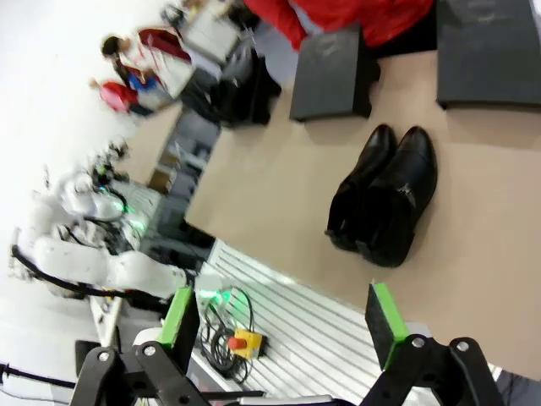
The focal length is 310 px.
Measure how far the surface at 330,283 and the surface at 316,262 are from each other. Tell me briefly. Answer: Just about 2.4 inches.
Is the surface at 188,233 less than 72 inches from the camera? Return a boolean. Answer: false
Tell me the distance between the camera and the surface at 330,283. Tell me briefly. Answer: Roughly 22.9 inches from the viewpoint.
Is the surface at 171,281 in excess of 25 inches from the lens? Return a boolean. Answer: true
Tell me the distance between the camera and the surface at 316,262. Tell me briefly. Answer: Looks like 24.7 inches.
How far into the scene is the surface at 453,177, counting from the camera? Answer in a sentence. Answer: The depth is 18.3 inches.
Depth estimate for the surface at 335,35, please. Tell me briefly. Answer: Around 26.4 inches.
